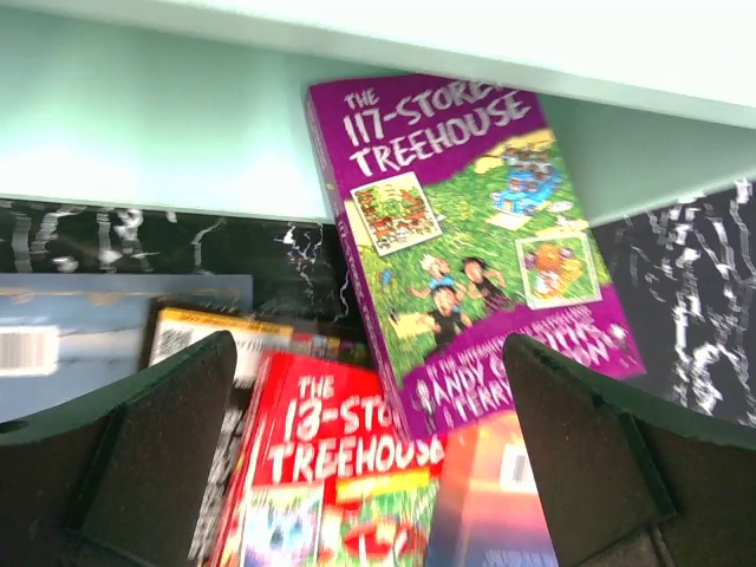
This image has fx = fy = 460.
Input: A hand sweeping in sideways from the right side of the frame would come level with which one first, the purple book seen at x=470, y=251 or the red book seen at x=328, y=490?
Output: The purple book.
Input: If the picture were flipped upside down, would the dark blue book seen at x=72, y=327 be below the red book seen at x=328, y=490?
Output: Yes.
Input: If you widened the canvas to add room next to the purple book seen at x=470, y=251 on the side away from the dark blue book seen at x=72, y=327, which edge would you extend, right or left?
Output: Right.
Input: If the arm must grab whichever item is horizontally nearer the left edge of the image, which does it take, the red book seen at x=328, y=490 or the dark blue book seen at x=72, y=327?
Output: The dark blue book.
